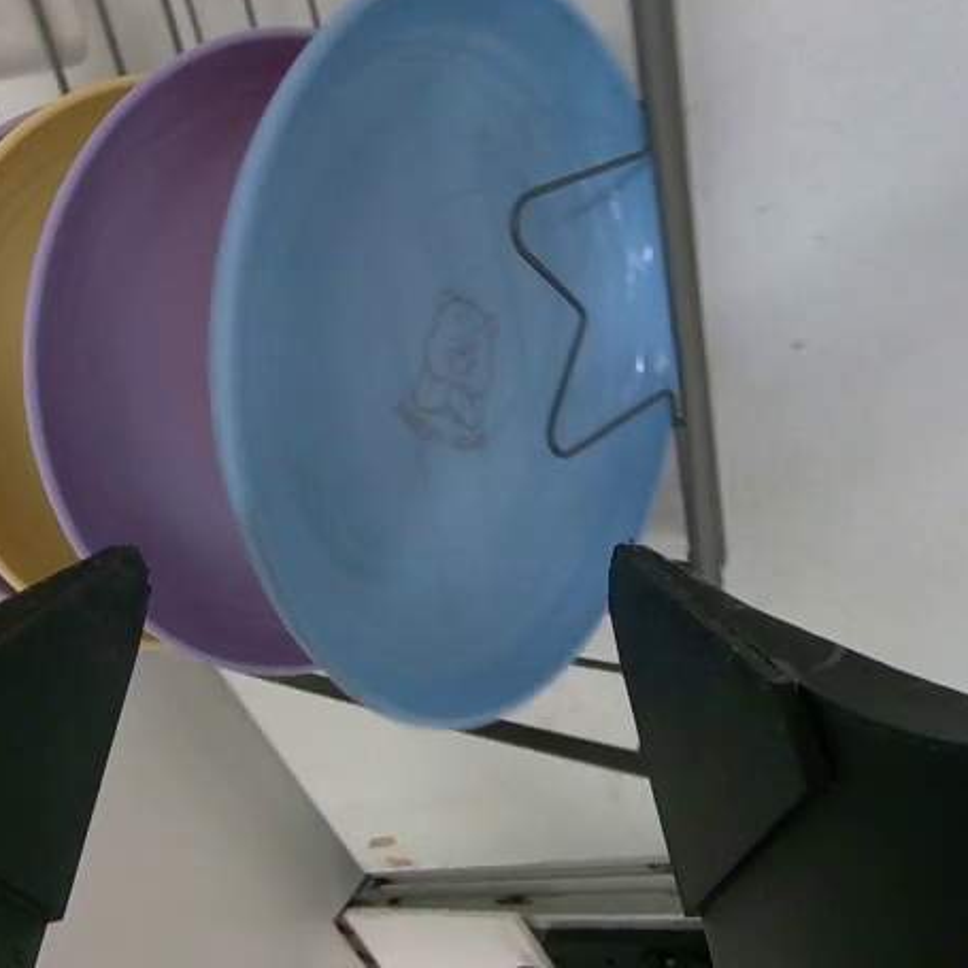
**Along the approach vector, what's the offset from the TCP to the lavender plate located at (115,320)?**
8.6 cm.

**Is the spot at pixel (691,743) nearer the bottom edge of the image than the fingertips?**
Yes.

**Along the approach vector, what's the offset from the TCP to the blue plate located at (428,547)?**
4.8 cm.

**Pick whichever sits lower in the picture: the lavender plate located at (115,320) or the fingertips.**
In the picture, the fingertips appear lower than the lavender plate located at (115,320).

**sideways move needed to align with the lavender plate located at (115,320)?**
6.9 cm to the left or so.

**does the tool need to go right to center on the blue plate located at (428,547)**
yes

